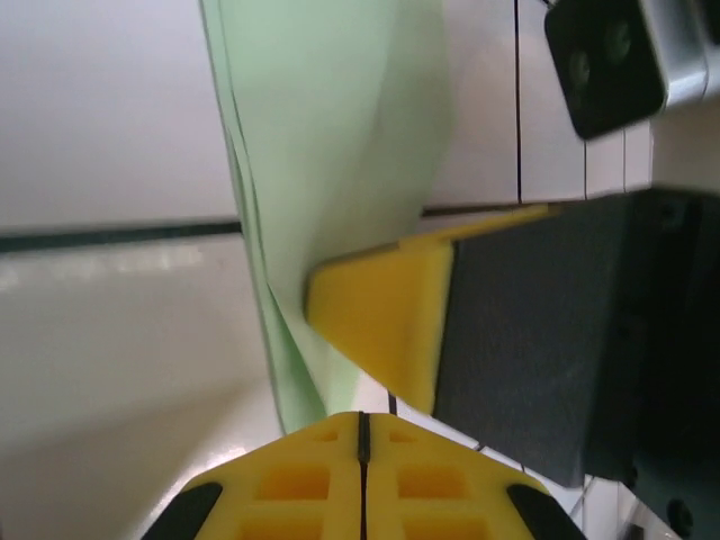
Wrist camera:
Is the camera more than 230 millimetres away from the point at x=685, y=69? No
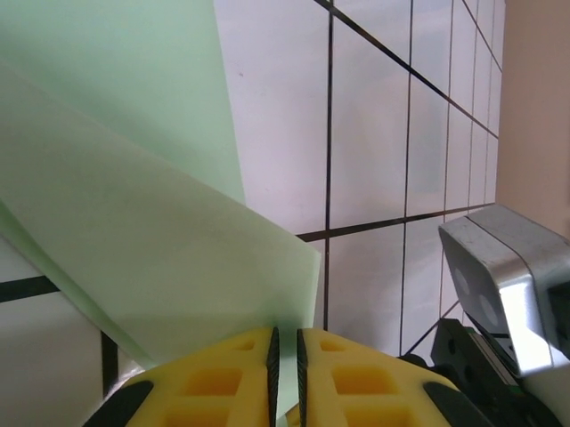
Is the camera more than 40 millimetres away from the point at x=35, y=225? Yes
